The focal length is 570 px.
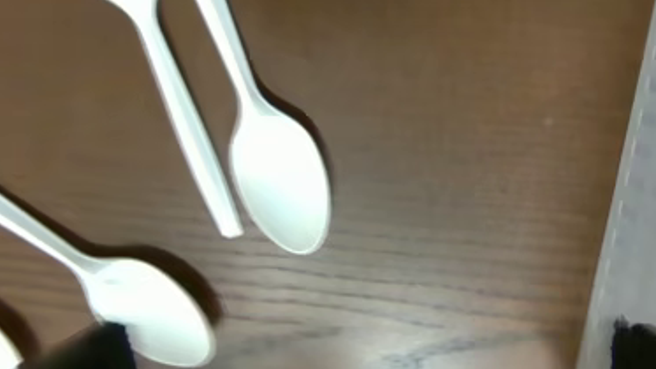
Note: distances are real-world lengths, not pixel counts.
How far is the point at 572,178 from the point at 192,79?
0.567ft

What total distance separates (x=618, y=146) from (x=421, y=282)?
0.108m

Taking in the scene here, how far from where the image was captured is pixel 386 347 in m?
0.271

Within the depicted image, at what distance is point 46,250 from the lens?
26.0cm

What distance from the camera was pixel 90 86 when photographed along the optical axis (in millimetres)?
248

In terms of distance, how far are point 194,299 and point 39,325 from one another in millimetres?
72

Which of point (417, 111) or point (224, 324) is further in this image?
point (224, 324)

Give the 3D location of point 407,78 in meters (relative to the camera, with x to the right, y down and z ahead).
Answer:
(0.034, -0.046, 0.243)

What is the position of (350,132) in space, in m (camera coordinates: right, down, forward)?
(0.010, -0.023, 0.249)

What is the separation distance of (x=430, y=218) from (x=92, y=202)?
0.150 metres

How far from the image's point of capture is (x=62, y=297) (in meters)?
0.269

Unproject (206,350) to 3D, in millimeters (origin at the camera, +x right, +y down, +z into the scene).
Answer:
(-52, 72, 257)

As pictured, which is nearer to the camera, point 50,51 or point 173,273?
point 50,51

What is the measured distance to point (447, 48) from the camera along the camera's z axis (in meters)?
0.240

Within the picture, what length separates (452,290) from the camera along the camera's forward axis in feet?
0.866

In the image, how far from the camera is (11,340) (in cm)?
27.5

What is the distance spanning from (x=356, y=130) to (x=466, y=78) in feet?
0.174

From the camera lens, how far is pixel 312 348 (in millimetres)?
272

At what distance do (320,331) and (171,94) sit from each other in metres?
0.126

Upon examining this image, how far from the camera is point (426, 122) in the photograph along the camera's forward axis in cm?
24.7
